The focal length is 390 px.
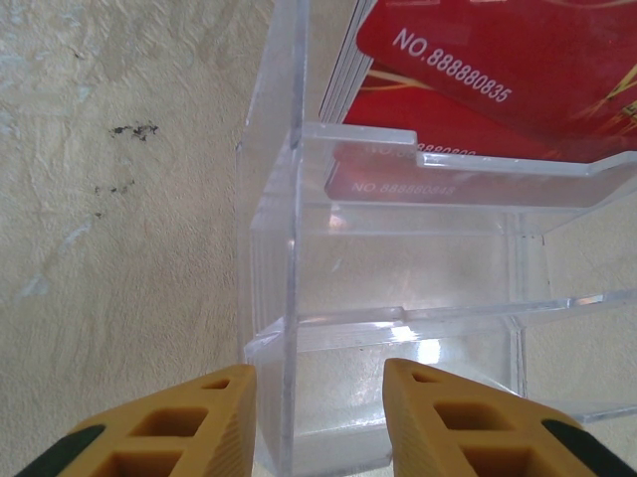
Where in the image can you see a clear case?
(398, 258)

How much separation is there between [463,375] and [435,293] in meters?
0.03

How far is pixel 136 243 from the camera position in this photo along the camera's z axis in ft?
0.35

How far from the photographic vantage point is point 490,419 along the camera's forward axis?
70 mm

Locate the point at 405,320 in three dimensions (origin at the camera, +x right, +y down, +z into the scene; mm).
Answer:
(31, 29, 133)

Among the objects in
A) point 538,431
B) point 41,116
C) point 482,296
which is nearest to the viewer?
point 538,431

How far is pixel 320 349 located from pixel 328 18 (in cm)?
10.8

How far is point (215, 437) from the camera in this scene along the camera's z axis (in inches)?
2.44

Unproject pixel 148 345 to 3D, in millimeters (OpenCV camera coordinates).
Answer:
(-47, 31, 109)

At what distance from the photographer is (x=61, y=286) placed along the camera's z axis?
0.10m

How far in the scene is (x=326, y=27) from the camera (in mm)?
127

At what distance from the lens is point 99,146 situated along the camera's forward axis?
0.11 meters

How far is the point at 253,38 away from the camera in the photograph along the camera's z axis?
0.12 meters

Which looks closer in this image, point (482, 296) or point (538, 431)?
point (538, 431)

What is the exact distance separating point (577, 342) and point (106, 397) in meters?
0.17

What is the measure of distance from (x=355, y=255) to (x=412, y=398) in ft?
0.20

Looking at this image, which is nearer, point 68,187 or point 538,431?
point 538,431

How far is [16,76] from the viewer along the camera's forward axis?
0.10m
